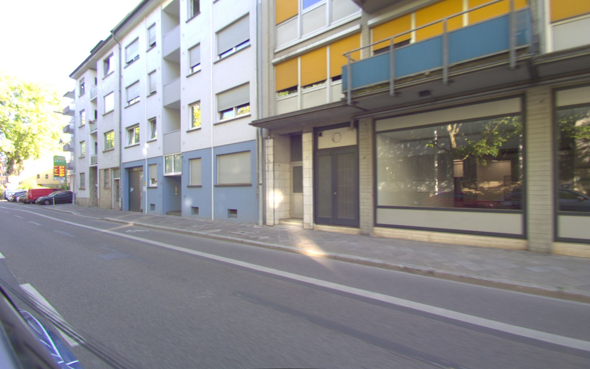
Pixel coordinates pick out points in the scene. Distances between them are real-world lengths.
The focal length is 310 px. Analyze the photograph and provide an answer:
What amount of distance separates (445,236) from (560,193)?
2420 mm

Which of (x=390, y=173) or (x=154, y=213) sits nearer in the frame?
(x=390, y=173)

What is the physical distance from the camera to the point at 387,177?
9.44 m

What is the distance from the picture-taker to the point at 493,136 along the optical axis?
472 inches

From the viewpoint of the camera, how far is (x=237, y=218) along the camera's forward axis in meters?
13.2

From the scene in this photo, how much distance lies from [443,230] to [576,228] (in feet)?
8.11

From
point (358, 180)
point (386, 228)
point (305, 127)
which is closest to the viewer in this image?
point (386, 228)

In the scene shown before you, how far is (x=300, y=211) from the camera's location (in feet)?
39.2

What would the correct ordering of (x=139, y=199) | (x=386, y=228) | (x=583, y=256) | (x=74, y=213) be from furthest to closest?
(x=74, y=213) → (x=139, y=199) → (x=386, y=228) → (x=583, y=256)

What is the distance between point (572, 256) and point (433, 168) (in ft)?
23.4

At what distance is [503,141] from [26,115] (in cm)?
8475

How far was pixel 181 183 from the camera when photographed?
16.1 m

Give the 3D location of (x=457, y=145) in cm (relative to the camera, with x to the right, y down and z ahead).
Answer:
(791, -174, 1453)

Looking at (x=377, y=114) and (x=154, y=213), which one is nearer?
(x=377, y=114)

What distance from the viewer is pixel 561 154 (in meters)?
6.22

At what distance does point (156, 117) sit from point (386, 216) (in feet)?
49.5

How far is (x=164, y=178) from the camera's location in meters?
17.8

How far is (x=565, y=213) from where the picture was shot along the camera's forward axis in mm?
6193

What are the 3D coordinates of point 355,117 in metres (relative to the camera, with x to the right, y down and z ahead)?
(1.94, -1.93, 9.16)

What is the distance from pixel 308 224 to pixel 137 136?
16060mm

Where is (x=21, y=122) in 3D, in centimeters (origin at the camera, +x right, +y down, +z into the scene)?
(-6107, -1355, 6965)

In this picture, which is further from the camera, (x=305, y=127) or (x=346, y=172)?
(x=305, y=127)

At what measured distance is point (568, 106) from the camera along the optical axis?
6.14 metres
